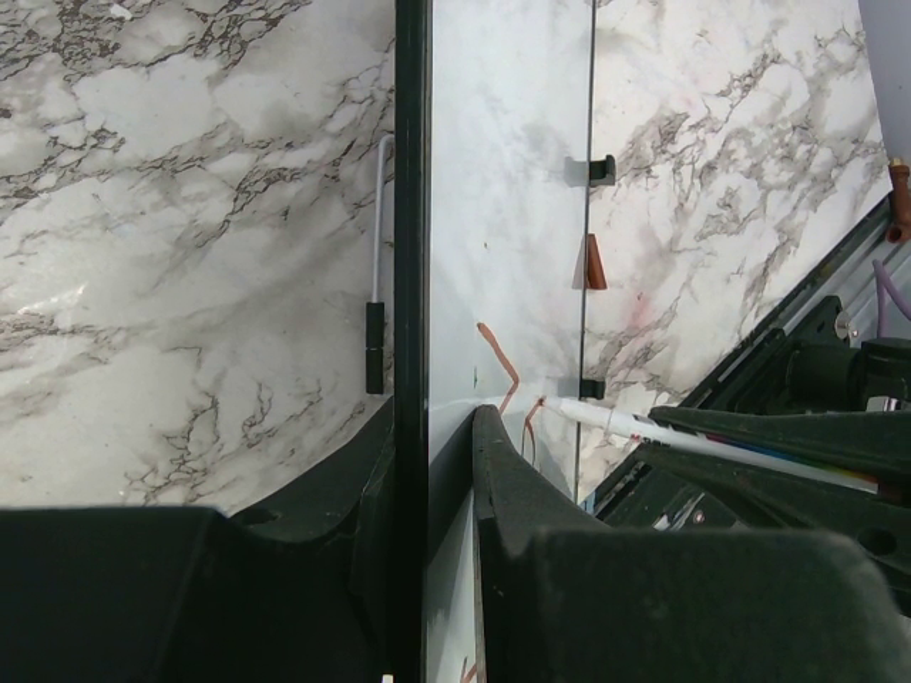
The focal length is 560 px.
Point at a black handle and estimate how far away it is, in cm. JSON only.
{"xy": [375, 306], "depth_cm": 32.3}
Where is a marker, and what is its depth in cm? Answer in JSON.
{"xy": [636, 427], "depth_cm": 22.0}
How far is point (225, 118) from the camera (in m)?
0.28
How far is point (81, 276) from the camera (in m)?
0.25
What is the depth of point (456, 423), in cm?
12.5
